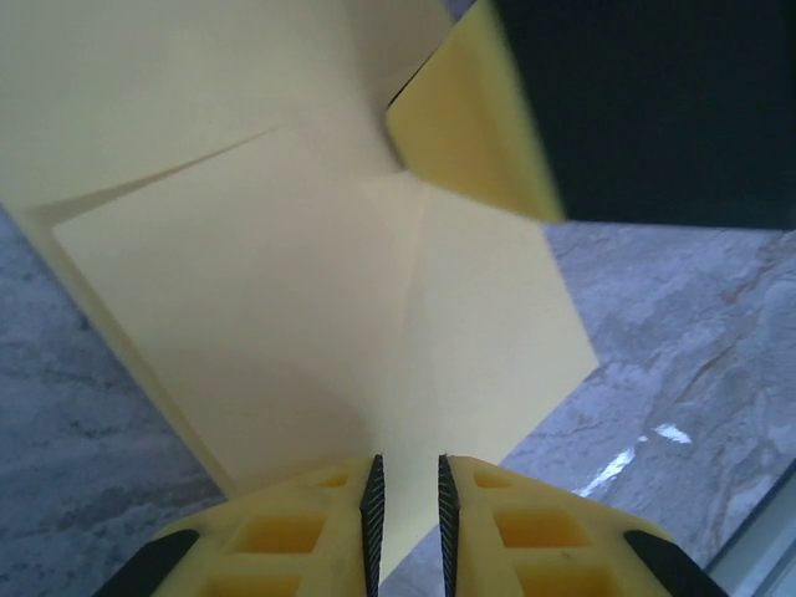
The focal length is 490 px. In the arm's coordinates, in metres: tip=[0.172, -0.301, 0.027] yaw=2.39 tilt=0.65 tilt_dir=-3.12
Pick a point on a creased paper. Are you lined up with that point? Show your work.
Creased paper: at (311, 310)
Spot straight below the gripper: (376, 458)
Offset right in the picture ≈ -0.015 m
Offset up in the picture ≈ 0.032 m
Picture right, in the arm's axes = (cos(yaw), sin(yaw)) = (cos(2.39), sin(2.39)) = (-0.731, 0.683)
Picture up, in the arm's axes = (-sin(yaw), cos(yaw)) = (-0.683, -0.731)
Move = offset right × picture right + offset up × picture up = -0.015 × (-0.731, 0.683) + 0.032 × (-0.683, -0.731) = (-0.011, -0.034) m
New position = tip + move = (0.172, -0.301) + (-0.011, -0.034) = (0.161, -0.335) m
Length of the move = √((-0.011)² + (-0.034)²) = 0.036 m
Lined up (within 0.02 m)? 0.036 ≥ 0.02, so no
